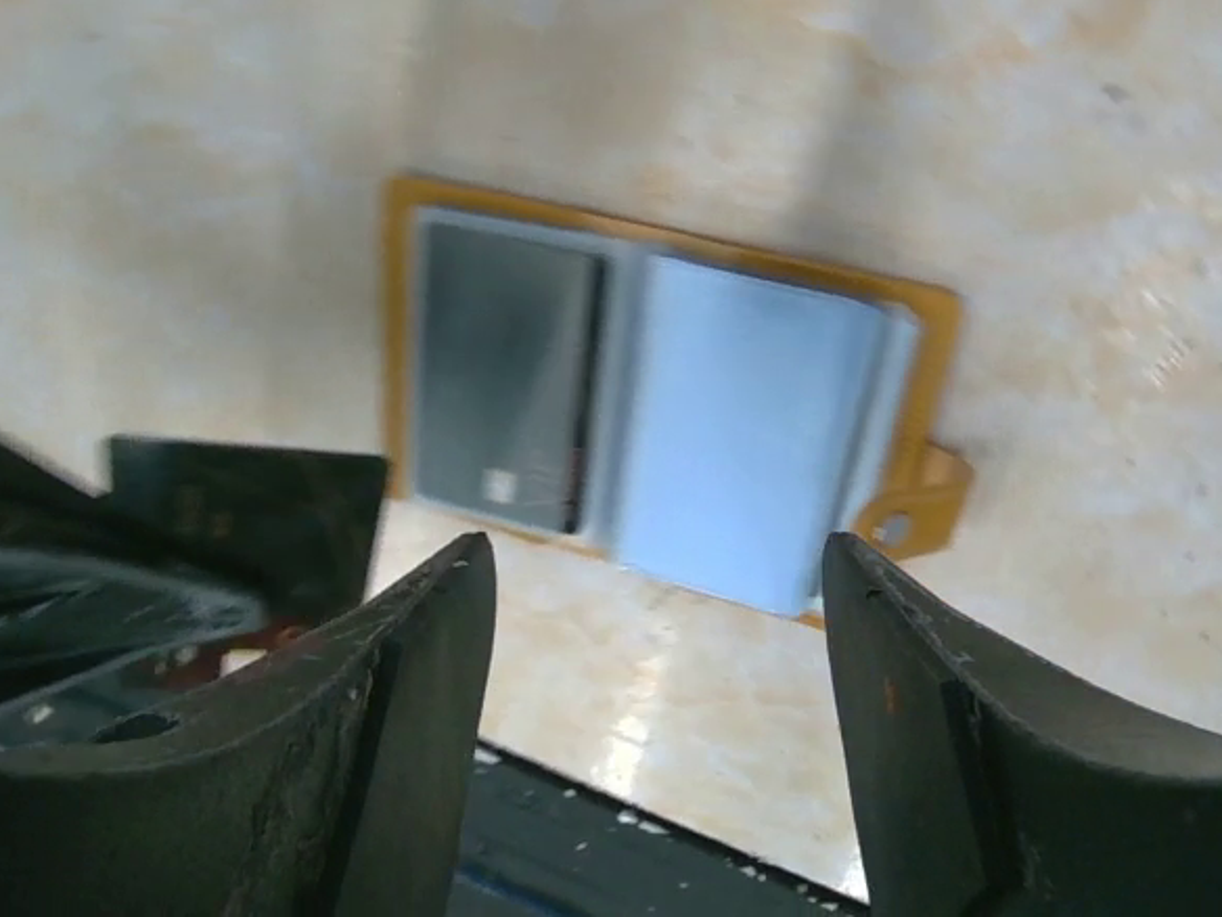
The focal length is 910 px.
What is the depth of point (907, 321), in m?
0.224
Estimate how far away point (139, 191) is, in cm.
28.1
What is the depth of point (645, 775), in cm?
31.4
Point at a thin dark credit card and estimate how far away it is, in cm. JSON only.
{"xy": [245, 520], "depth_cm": 20.4}
